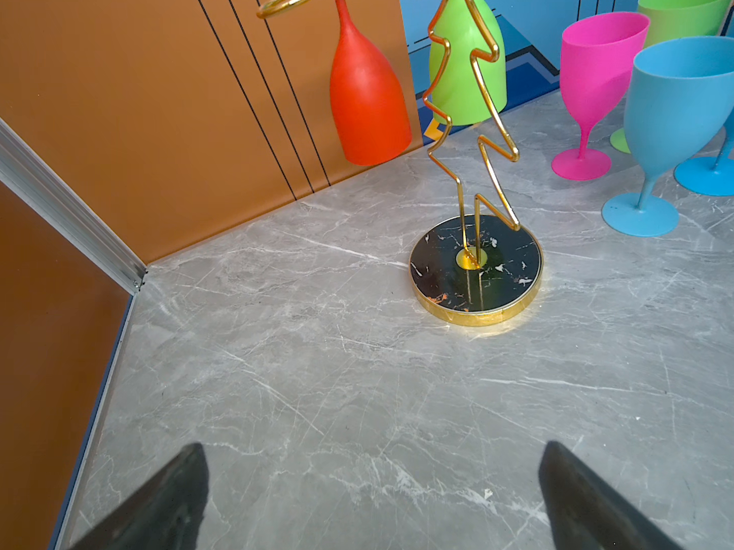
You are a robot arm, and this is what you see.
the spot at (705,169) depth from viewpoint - 0.411 metres
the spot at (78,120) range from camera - 0.513 metres
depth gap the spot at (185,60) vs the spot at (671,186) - 0.084 metres
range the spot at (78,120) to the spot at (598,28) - 0.721 metres
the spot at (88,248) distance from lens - 0.598 metres
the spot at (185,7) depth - 0.464 metres
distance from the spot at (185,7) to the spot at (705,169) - 0.706 metres
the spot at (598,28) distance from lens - 0.400 metres
